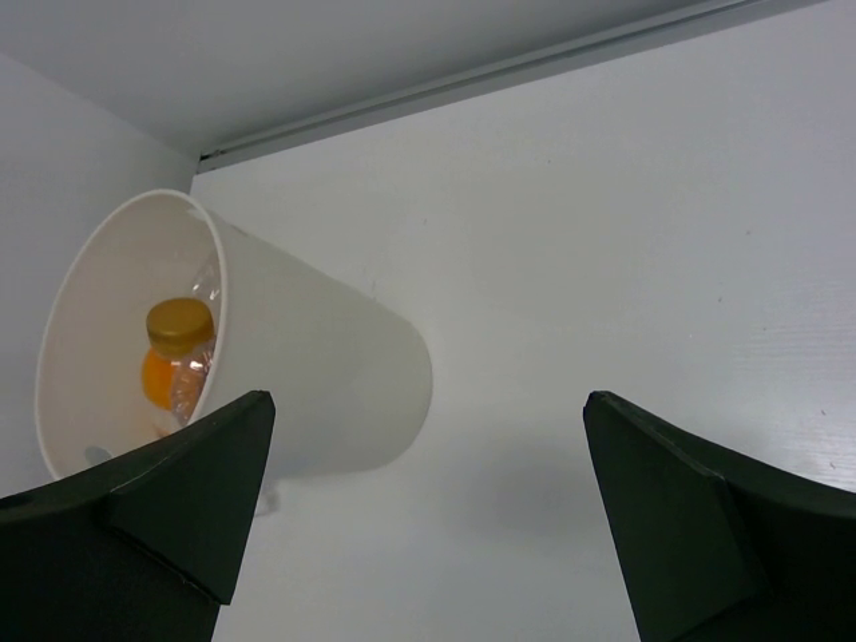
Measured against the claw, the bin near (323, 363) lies left.
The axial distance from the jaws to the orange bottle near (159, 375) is 4.9 inches.
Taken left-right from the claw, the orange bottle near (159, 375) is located 7.1 inches to the left.
